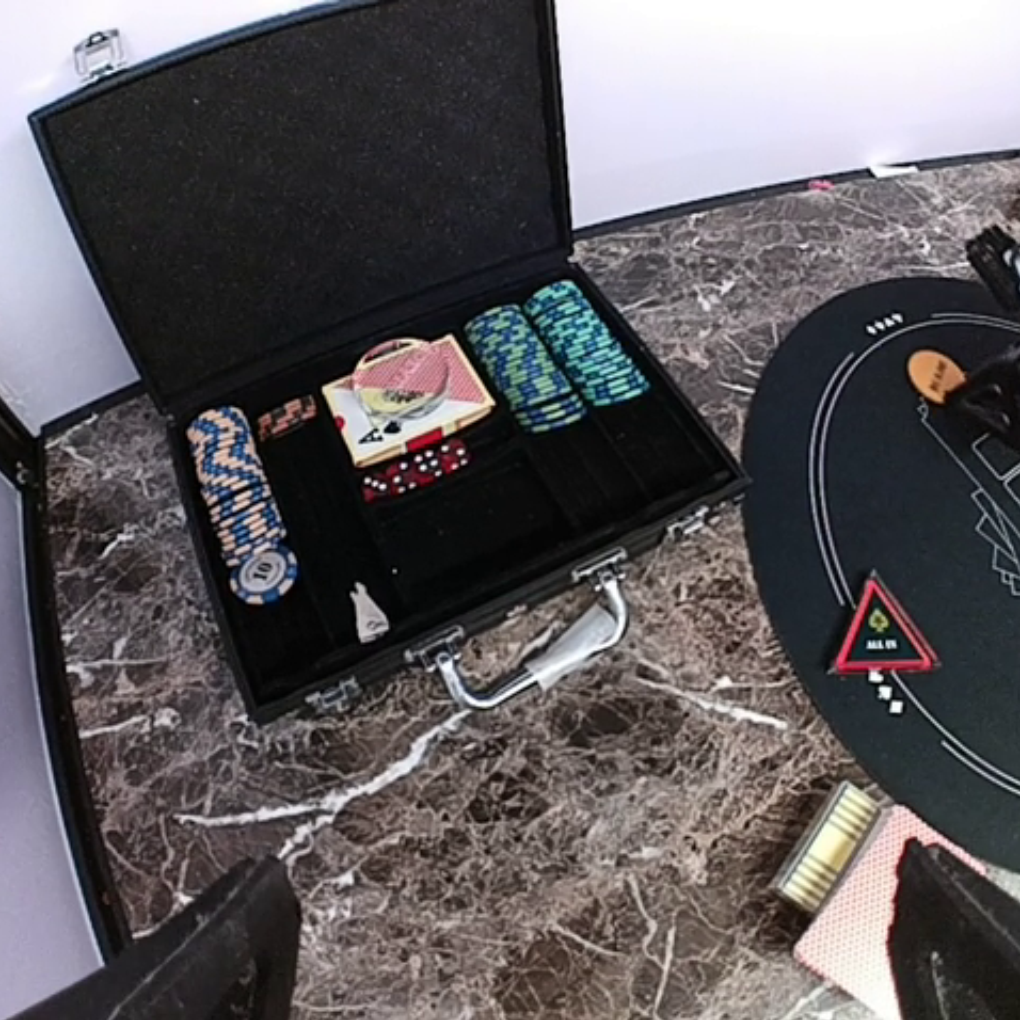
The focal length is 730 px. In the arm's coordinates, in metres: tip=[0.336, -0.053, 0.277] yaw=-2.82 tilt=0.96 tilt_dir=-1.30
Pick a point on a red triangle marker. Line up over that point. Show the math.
Red triangle marker: pixel (882, 630)
Where the gripper would land: (554, 909)
Error right in the image ~ 0.187 m
Error up in the image ~ 0.143 m
Image right, in the arm's axes = (cos(yaw), sin(yaw)) = (cos(-2.82), sin(-2.82)) = (-0.949, -0.316)
Image up, in the arm's axes = (-sin(yaw), cos(yaw)) = (0.316, -0.949)
Move = error right * image right + error up * image up = 0.187 * (-0.949, -0.316) + 0.143 * (0.316, -0.949) = (-0.132, -0.195) m
New position = tip + move = (0.336, -0.053) + (-0.132, -0.195) = (0.204, -0.248) m
Distance to move = sqrt((-0.132)**2 + (-0.195)**2) = 0.235 m
Lined up to begin with (within 0.02 m)? 0.235 >= 0.02, so no
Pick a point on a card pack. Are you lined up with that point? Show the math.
Card pack: pixel (372, 434)
Where the gripper would land: (554, 909)
Error right in the image ~ -0.109 m
Error up in the image ~ 0.253 m
Image right, in the arm's axes = (cos(yaw), sin(yaw)) = (cos(-2.82), sin(-2.82)) = (-0.949, -0.316)
Image up, in the arm's axes = (-sin(yaw), cos(yaw)) = (0.316, -0.949)
Move = error right * image right + error up * image up = -0.109 * (-0.949, -0.316) + 0.253 * (0.316, -0.949) = (0.183, -0.206) m
New position = tip + move = (0.336, -0.053) + (0.183, -0.206) = (0.519, -0.259) m
Distance to move = sqrt(0.183**2 + (-0.206)**2) = 0.276 m
Lined up (within 0.02 m)? 0.276 >= 0.02, so no
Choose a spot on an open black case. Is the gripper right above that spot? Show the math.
Open black case: pixel (297, 193)
Where the gripper would land: (554, 909)
Error right in the image ~ -0.152 m
Error up in the image ~ 0.346 m
Image right, in the arm's axes = (cos(yaw), sin(yaw)) = (cos(-2.82), sin(-2.82)) = (-0.949, -0.316)
Image up, in the arm's axes = (-sin(yaw), cos(yaw)) = (0.316, -0.949)
Move = error right * image right + error up * image up = -0.152 * (-0.949, -0.316) + 0.346 * (0.316, -0.949) = (0.254, -0.280) m
New position = tip + move = (0.336, -0.053) + (0.254, -0.280) = (0.590, -0.333) m
Distance to move = sqrt(0.254**2 + (-0.280)**2) = 0.378 m
Lined up (within 0.02 m)? 0.378 >= 0.02, so no
